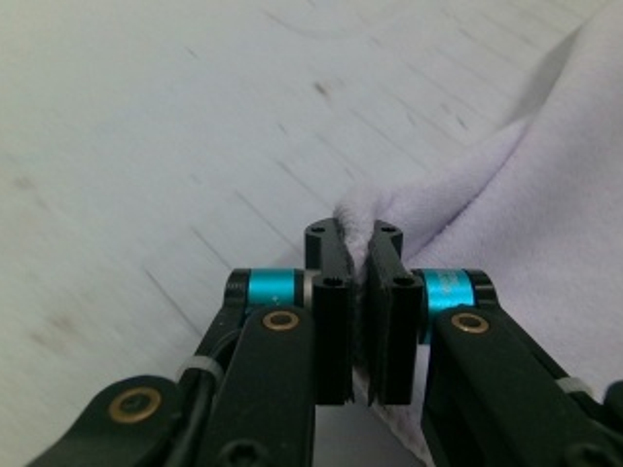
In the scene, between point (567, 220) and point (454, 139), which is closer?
point (567, 220)

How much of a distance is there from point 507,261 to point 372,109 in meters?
0.08

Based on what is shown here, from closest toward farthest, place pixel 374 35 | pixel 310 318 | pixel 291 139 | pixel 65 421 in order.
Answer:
pixel 310 318
pixel 65 421
pixel 291 139
pixel 374 35

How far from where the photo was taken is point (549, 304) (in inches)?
5.32

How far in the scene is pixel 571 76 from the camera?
0.575 ft

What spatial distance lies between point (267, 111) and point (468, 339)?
123mm

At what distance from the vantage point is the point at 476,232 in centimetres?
13.3

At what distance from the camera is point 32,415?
108mm

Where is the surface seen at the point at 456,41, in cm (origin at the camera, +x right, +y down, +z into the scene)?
(6.7, -8.8, 19.5)

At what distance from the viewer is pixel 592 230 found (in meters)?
0.15

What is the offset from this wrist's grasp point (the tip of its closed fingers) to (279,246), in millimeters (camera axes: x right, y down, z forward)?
(-19, -3, 24)

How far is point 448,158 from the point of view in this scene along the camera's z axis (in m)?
0.16

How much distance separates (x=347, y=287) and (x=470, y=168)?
0.09m

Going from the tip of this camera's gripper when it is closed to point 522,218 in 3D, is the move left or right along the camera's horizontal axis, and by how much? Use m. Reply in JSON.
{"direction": "right", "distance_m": 0.060}

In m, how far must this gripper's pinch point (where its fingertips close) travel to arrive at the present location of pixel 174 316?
0.05

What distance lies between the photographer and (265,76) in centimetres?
17.3

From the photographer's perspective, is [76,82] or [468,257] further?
[76,82]

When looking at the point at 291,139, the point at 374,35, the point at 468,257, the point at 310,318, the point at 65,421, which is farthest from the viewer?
the point at 374,35

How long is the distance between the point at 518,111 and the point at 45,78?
19.1cm

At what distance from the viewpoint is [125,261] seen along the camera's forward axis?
13.0 centimetres

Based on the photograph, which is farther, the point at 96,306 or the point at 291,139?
the point at 291,139

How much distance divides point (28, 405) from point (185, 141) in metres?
0.10

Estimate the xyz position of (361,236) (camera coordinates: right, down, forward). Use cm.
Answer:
(1.2, 0.1, 10.6)

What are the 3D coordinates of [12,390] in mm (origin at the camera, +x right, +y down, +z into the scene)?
(-79, 42, 110)

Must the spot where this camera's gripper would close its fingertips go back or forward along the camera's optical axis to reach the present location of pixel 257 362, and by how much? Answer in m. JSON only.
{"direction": "back", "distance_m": 0.052}

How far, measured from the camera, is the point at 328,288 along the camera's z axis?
0.08 m

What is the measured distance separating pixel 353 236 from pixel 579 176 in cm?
10.5
